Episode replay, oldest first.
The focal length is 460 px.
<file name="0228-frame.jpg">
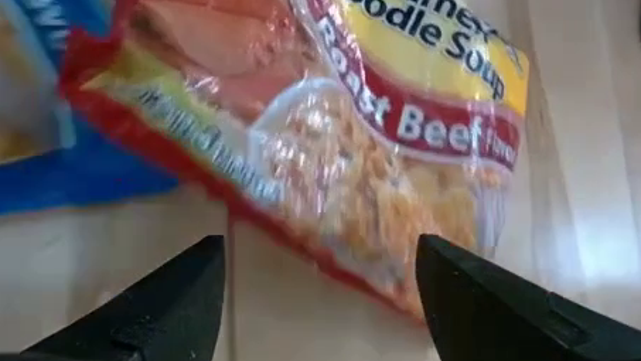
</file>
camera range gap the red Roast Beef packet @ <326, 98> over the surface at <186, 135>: 23 mm
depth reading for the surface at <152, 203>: 135 mm
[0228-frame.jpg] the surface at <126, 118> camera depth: 82 mm
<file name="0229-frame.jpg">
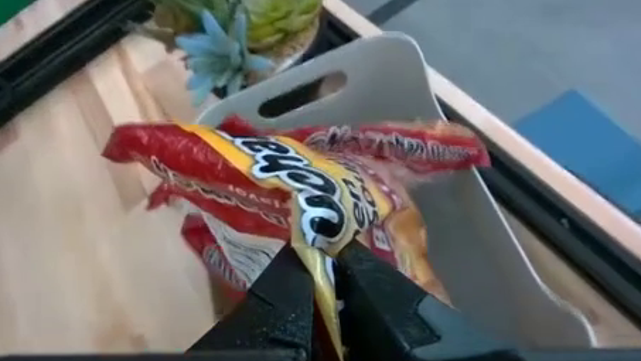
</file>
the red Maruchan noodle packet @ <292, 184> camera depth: 107 mm
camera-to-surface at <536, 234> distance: 259 mm
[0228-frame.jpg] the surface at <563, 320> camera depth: 68 mm
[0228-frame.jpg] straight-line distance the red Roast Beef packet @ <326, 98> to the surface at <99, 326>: 69 mm
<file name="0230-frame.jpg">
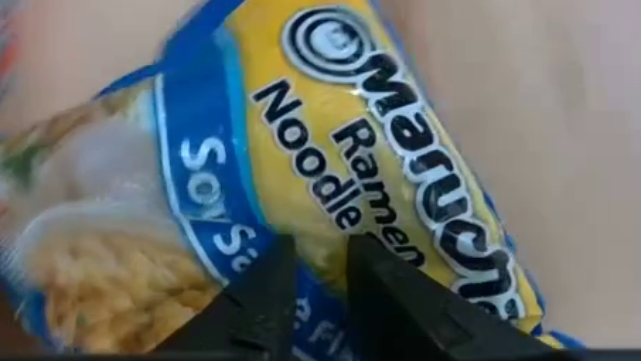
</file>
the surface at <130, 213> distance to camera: 99 mm
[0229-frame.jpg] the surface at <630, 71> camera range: 1230 mm
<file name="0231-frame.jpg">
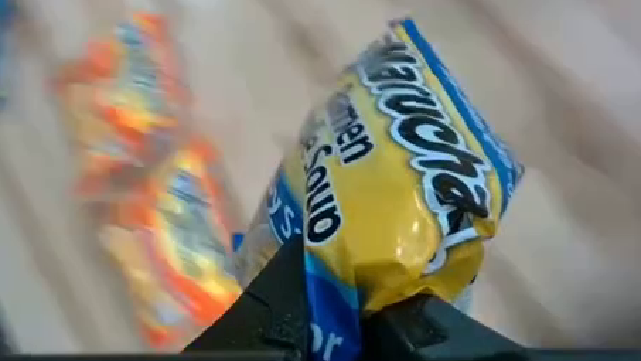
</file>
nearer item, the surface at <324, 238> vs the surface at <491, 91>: the surface at <324, 238>
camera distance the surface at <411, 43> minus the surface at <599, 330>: -172 mm
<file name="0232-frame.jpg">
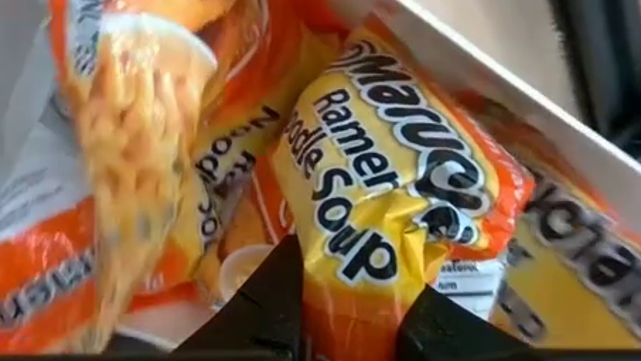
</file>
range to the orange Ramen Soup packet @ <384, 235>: 86 mm
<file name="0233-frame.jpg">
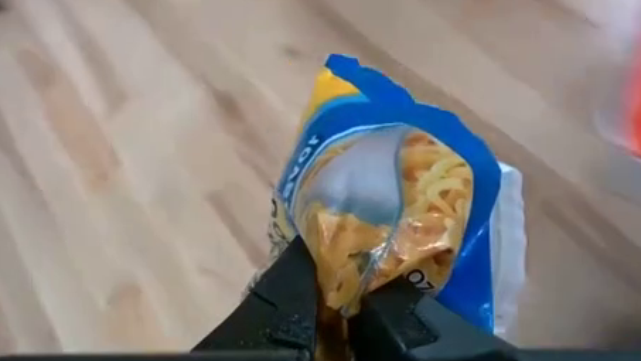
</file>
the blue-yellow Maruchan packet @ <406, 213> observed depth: 88 mm
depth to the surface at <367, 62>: 346 mm
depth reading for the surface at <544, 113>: 299 mm
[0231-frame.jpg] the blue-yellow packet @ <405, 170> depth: 83 mm
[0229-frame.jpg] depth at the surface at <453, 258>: 255 mm
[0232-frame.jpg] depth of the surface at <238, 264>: 119 mm
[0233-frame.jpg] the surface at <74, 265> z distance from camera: 383 mm
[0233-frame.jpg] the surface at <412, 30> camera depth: 342 mm
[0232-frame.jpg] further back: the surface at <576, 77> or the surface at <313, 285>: the surface at <576, 77>
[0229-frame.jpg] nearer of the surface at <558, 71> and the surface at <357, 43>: the surface at <357, 43>
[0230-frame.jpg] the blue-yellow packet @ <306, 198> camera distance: 98 mm
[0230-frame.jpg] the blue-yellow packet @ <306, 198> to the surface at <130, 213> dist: 39 mm
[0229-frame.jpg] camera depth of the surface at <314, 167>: 115 mm
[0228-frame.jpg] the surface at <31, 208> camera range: 112 mm
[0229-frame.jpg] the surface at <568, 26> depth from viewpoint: 1352 mm
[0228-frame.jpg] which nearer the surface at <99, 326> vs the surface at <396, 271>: the surface at <99, 326>
